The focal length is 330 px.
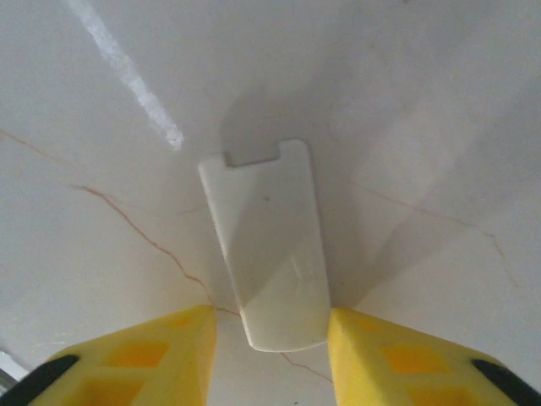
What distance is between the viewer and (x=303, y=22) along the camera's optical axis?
0.208 ft

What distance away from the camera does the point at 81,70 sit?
68 millimetres

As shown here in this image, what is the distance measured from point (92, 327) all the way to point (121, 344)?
0.037 meters

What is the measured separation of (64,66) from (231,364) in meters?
0.092

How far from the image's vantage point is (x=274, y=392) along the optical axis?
0.109 metres

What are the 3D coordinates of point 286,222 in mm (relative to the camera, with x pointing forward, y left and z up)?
(82, -4, -5)

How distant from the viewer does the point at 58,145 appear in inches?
2.95

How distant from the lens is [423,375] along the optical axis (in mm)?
59

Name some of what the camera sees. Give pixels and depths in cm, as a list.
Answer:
- white plastic battery cover [266,229]: 8.3 cm

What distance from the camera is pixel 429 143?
0.239 feet

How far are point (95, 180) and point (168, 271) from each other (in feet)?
0.097

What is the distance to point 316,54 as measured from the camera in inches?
2.58

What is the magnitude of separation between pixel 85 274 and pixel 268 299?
0.050 meters

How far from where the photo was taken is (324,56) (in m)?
0.066

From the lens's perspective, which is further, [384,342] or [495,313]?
[495,313]

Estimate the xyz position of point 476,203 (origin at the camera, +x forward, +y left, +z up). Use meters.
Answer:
(0.079, -0.049, 0.000)

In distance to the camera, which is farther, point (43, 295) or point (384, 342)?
point (43, 295)
